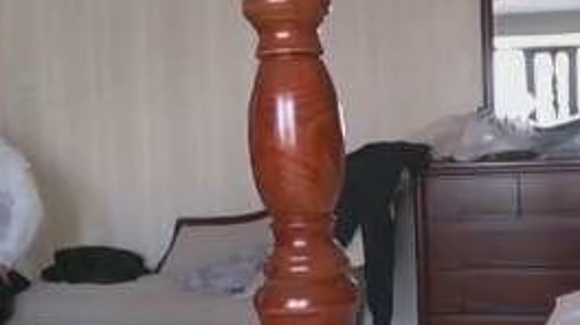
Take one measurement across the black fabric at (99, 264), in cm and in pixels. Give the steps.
Physical size ≈ 41.4 cm
Edge pixels: (51, 264), (143, 264)
Size in pixels = 143 - 51 = 92 px
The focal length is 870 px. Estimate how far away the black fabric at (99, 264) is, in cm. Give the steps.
Distance = focal length * physical size / size in pixels = 870 * 41.4 / 92 = 391.5 cm
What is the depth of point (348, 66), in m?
3.853
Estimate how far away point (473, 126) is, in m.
3.345
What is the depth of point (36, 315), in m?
3.422
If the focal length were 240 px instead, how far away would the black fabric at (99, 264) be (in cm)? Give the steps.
Distance = focal length * physical size / size in pixels = 240 * 41.4 / 92 = 108.0 cm
